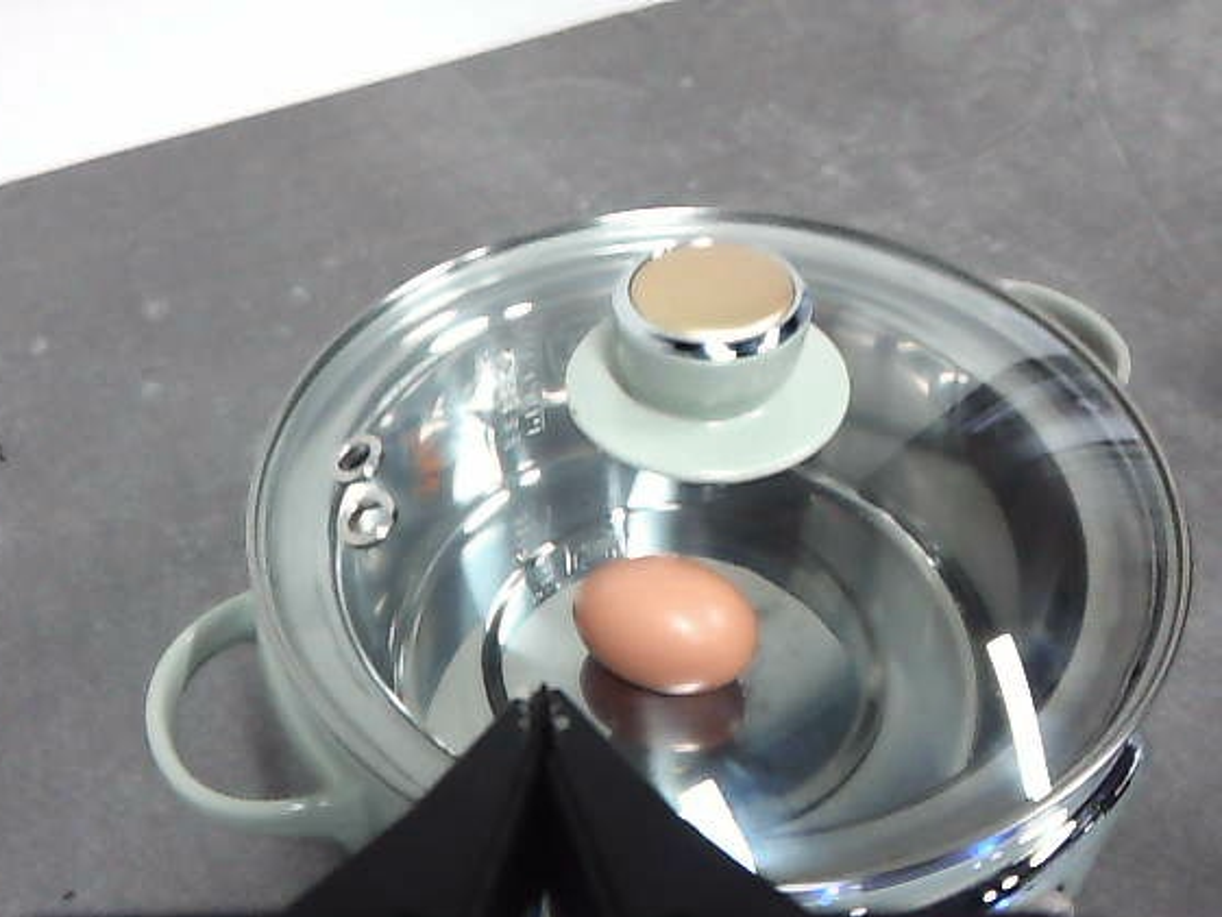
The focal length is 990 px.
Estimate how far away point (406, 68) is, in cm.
72.6
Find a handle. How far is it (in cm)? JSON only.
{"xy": [1083, 325], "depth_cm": 31.1}
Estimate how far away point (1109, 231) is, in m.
0.541
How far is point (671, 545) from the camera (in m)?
0.360
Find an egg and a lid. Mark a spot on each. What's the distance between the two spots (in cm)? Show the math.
Egg: pixel (667, 621), depth: about 29.8 cm
Lid: pixel (963, 571), depth: about 31.0 cm
Difference in the image plane: about 9.5 cm
Depth difference = 31.0 - 29.8 = 1.2 cm
Total distance = sqrt(difference in the image plane^2 + depth difference^2) = sqrt(9.5^2 + 1.2^2) = 9.6 cm
